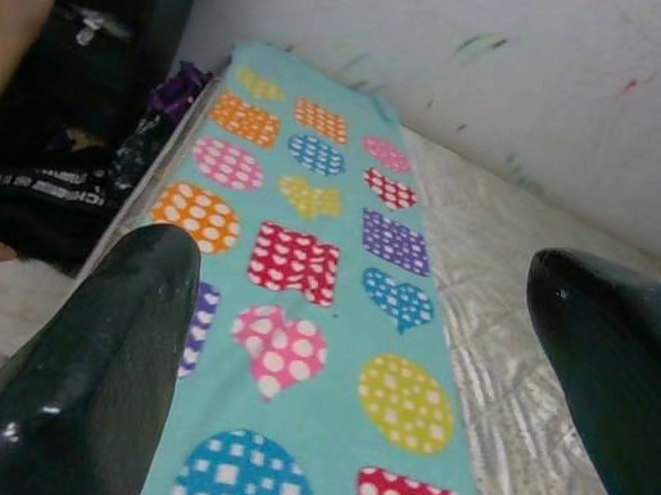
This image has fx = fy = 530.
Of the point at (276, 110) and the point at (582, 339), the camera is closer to the point at (582, 339).
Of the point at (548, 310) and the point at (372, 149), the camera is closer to the point at (548, 310).
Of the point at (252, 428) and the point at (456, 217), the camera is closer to the point at (252, 428).
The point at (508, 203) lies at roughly 1.385 meters from the camera.
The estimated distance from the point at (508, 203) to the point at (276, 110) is 0.690 meters.
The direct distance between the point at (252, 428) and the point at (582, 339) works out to 0.470 meters.
